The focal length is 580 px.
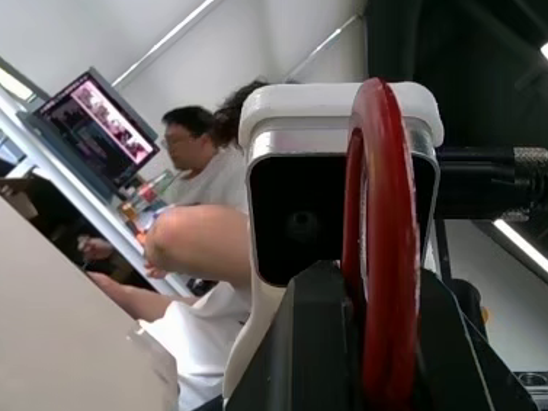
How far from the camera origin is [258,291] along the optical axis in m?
0.163

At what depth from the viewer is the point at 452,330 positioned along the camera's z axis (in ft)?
0.223

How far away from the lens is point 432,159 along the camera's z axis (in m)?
0.123

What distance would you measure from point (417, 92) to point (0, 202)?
0.701m

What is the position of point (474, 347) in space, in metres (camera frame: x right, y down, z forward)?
(0.024, 0.017, 0.067)

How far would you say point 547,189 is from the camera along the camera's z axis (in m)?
0.137

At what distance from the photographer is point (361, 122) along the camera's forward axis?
71 millimetres

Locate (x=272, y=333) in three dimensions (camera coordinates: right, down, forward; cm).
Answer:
(0.0, 1.6, 7.2)

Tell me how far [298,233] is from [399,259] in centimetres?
8.6

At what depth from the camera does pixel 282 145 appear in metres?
0.130

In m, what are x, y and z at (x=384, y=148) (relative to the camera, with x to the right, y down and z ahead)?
(0.012, -0.006, 0.063)

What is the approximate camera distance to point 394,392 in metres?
0.061

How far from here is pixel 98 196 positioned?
1.111m

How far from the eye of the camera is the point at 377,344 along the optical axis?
6.0cm
